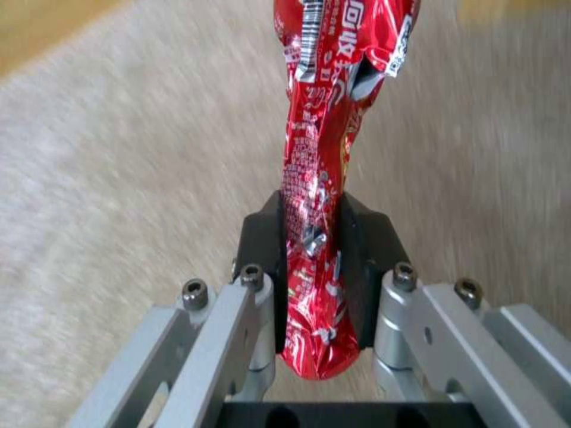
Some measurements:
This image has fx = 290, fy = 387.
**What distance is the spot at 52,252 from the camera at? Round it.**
Approximately 12 in.

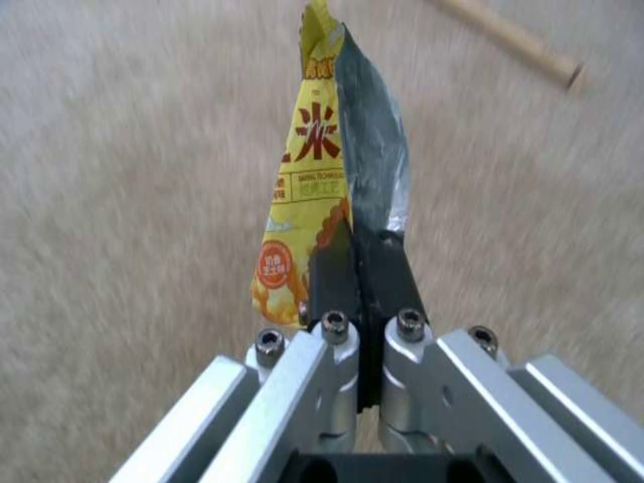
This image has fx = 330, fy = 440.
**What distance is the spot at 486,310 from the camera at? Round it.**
Approximately 10 in.

